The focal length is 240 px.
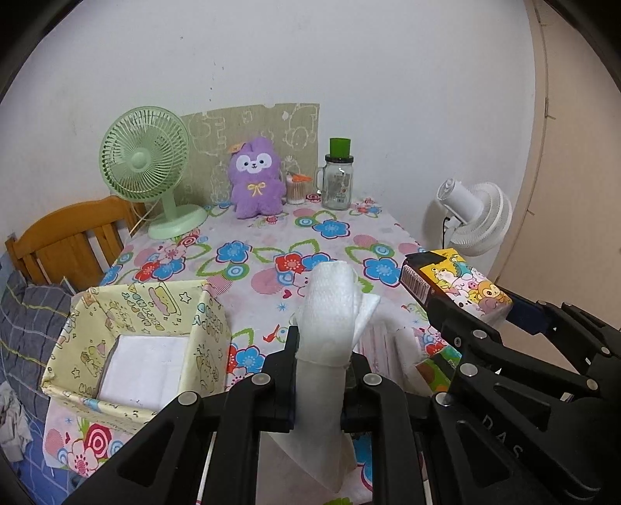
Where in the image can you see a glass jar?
(337, 182)

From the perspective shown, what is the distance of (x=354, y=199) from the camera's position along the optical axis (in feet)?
2.239

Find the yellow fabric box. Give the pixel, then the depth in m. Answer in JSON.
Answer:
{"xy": [155, 311], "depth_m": 0.238}

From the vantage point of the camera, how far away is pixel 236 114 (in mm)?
525

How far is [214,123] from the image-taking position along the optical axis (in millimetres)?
524

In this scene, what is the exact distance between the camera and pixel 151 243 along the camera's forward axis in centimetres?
48.3

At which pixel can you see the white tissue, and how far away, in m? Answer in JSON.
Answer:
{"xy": [330, 311], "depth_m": 0.075}

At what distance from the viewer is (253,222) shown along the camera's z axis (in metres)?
0.550

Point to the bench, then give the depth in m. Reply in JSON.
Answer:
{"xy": [271, 233], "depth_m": 0.509}

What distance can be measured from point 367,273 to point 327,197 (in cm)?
27.4

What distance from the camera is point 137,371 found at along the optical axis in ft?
0.738

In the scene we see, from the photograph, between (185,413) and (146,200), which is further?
(146,200)

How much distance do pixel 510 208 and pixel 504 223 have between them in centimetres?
7.1

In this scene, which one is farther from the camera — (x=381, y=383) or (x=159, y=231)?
(x=159, y=231)

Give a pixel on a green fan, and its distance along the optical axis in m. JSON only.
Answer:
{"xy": [148, 167], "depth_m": 0.360}

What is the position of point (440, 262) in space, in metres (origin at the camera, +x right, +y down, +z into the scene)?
(0.089, -0.006, 0.150)

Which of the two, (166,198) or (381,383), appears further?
(166,198)

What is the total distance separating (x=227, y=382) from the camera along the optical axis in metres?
0.241

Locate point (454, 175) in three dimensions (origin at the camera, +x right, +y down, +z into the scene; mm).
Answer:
(555, -376, 766)

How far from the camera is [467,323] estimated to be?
0.101m

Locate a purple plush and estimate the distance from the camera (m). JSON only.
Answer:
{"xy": [256, 179], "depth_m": 0.538}

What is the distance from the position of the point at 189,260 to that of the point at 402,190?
2.322 ft

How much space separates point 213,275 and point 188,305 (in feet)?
0.530
